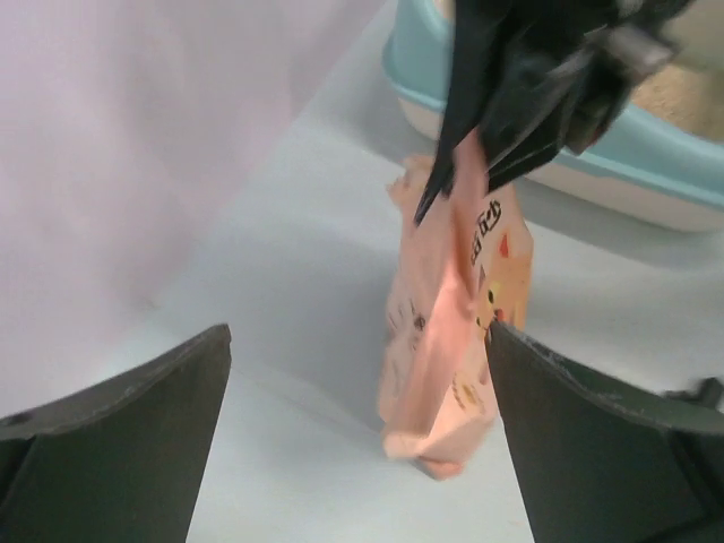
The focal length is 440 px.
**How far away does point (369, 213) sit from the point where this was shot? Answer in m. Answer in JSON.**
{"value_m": 0.55}

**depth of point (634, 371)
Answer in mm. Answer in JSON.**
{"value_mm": 430}

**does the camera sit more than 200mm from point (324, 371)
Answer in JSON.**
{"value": true}

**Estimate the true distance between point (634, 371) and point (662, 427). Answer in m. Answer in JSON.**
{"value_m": 0.43}

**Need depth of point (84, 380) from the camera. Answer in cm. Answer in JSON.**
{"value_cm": 47}

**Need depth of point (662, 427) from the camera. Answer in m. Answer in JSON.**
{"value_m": 0.07}

